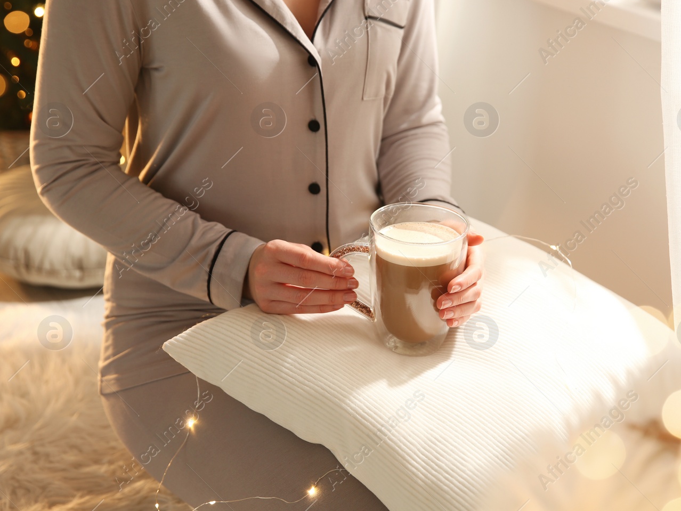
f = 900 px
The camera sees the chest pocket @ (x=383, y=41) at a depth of 0.91 metres.
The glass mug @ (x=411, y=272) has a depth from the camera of 0.73 metres.
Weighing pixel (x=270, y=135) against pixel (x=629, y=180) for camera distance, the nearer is pixel (x=270, y=135).
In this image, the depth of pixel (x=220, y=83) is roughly 0.82 metres.
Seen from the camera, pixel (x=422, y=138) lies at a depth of 0.99 metres.
